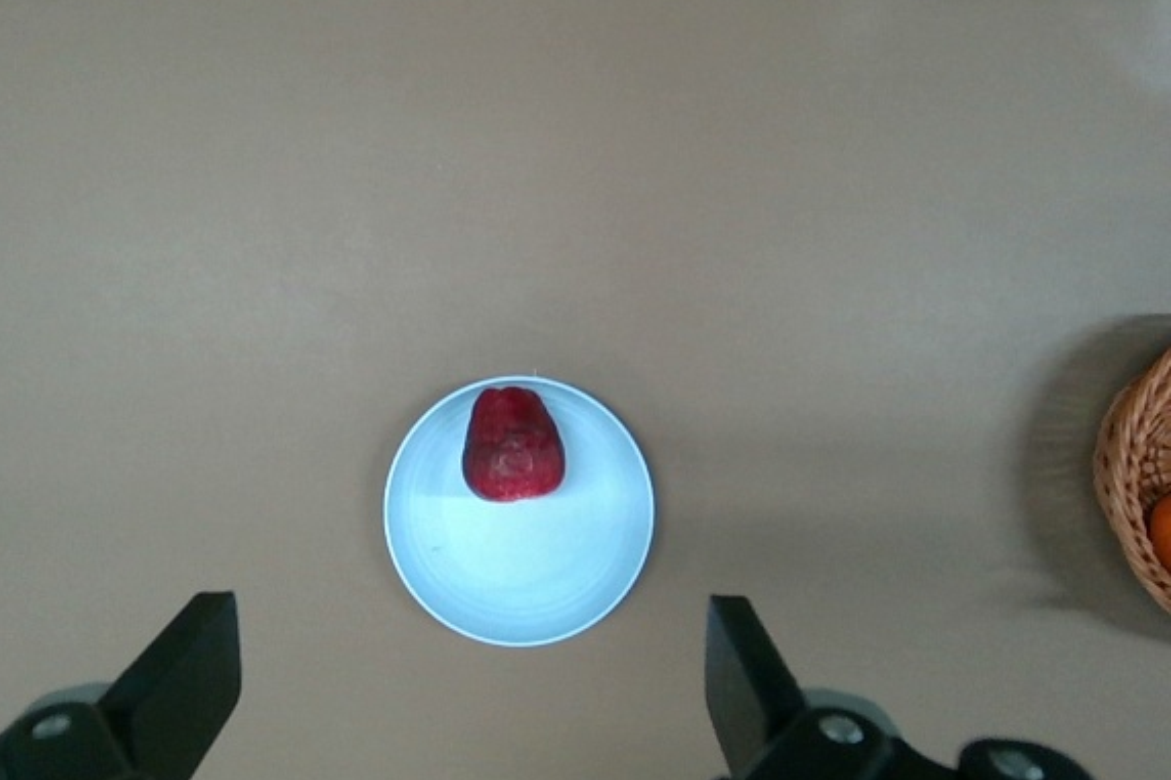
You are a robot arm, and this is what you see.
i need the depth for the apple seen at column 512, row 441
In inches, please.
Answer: 20.2 inches.
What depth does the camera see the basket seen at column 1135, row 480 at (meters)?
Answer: 0.560 meters.
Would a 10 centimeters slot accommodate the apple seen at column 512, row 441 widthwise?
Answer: Yes.
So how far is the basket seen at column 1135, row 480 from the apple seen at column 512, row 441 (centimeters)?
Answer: 44.6 centimeters.
